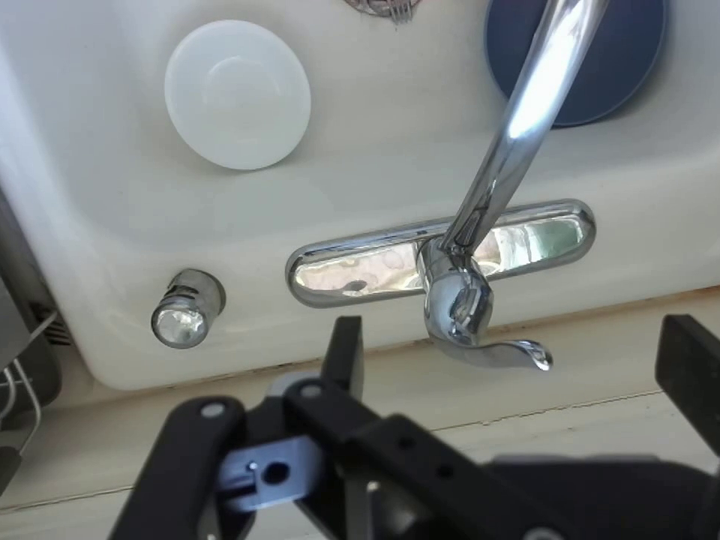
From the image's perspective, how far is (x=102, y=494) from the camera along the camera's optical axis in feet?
1.414

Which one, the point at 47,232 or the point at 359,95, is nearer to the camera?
the point at 47,232

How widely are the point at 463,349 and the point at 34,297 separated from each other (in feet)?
1.156

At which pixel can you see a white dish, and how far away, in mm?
[238,94], 549 mm

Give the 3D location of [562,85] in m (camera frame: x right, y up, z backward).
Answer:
(0.104, 0.095, -0.275)

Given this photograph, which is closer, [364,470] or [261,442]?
[364,470]

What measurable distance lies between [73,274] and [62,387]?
0.108 m

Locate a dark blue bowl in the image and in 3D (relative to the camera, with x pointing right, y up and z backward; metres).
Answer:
(608, 67), at (0.240, 0.196, -0.514)

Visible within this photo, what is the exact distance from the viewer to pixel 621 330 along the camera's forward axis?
45.2 centimetres

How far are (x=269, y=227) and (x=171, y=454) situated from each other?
0.356 metres

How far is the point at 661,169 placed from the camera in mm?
422

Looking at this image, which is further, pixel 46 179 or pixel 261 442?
pixel 46 179

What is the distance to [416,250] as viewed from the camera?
0.438 m

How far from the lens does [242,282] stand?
0.455 m

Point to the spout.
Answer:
[526,112]

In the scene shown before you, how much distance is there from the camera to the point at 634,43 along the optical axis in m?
0.501

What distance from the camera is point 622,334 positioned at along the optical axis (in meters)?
0.447

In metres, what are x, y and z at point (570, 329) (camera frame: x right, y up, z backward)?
(0.183, -0.052, -0.465)

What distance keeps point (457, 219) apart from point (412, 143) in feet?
0.722

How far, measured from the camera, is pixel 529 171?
44.4 cm
